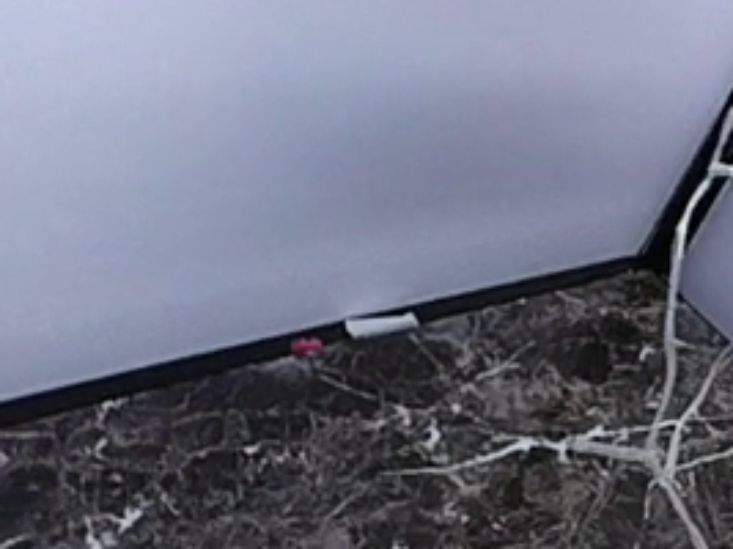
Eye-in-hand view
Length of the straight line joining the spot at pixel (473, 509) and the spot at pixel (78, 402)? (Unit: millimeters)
260 millimeters
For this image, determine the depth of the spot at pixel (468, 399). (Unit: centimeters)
67 centimeters
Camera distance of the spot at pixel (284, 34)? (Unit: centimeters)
53 centimeters
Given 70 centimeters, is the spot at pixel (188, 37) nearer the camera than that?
yes
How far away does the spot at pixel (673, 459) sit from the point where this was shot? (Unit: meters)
0.68 meters
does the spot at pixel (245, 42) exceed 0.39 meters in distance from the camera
yes
